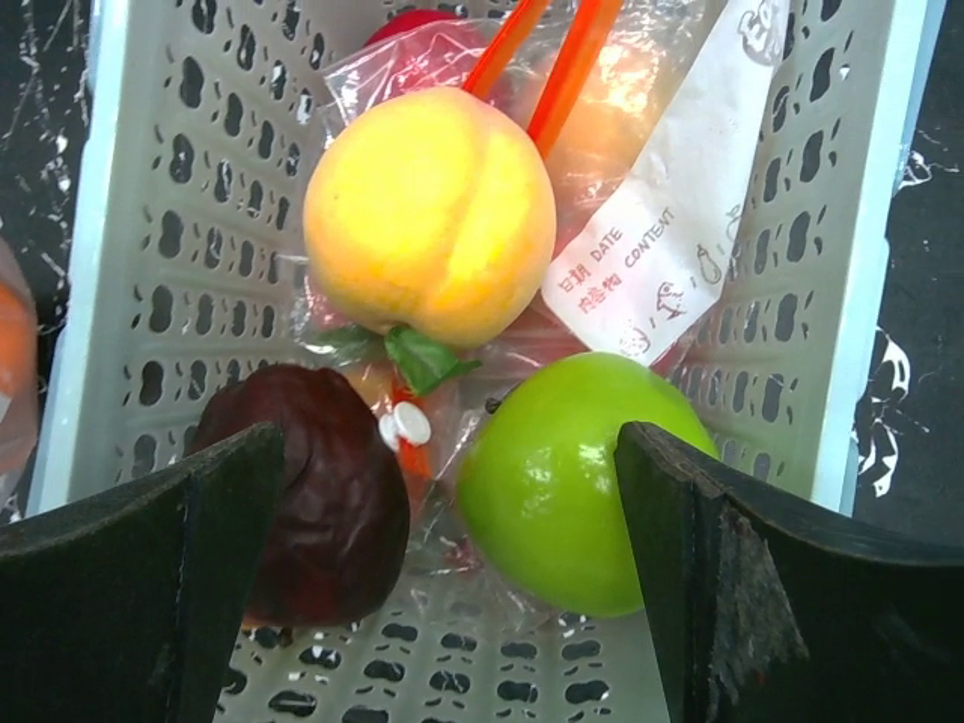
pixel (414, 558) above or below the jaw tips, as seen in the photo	below
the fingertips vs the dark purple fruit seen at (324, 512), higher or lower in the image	higher
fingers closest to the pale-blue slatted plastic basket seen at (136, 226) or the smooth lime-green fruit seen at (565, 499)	the smooth lime-green fruit
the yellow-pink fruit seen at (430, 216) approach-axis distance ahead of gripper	5.5cm
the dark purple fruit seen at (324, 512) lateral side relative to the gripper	left
